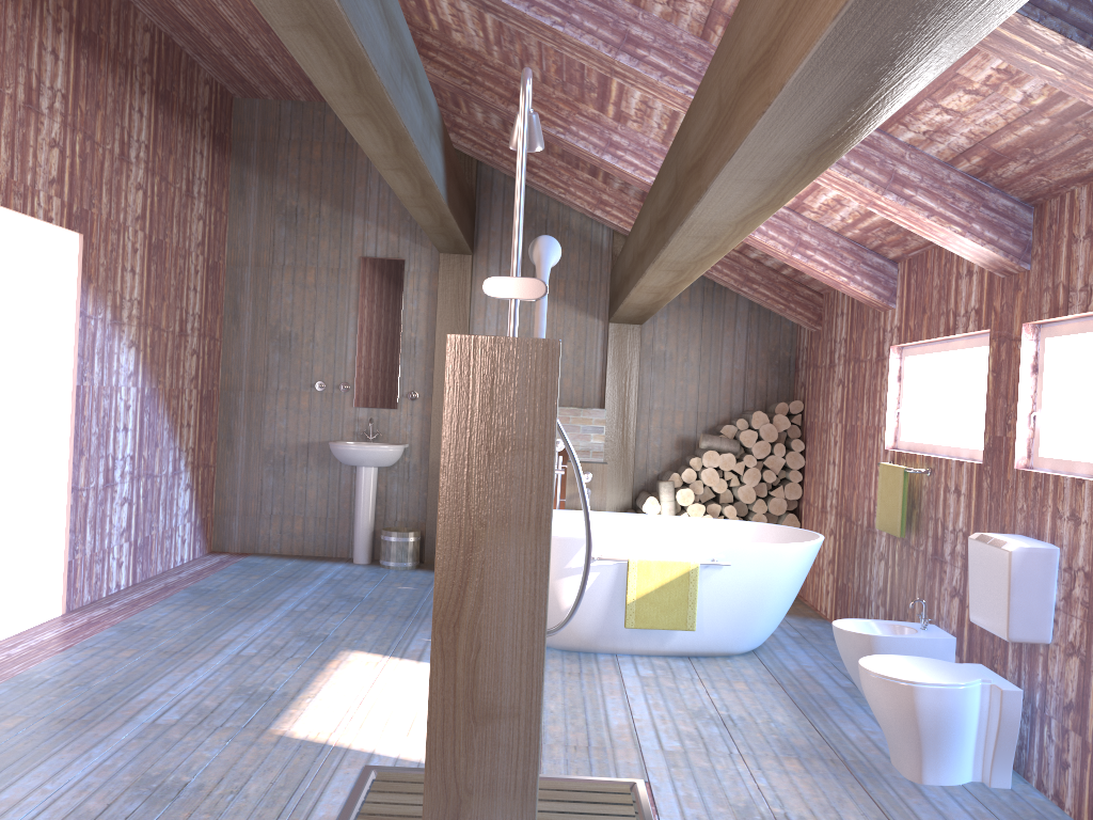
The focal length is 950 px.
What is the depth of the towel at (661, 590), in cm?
484.2
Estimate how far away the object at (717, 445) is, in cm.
719.5
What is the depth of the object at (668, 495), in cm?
713.0
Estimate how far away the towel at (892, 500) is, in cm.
494.9
